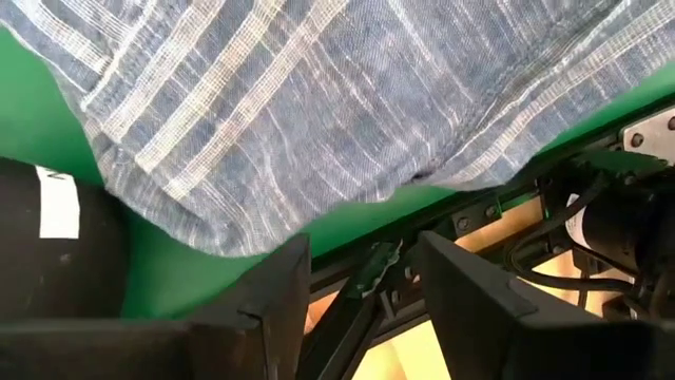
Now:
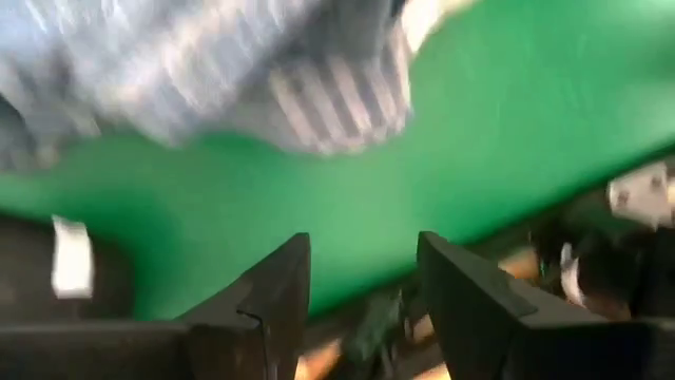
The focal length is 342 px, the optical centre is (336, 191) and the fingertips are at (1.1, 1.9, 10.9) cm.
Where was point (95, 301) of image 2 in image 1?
[82, 241]
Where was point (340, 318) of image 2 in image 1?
[343, 263]
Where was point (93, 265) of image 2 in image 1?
[79, 207]
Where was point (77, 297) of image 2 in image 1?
[63, 237]
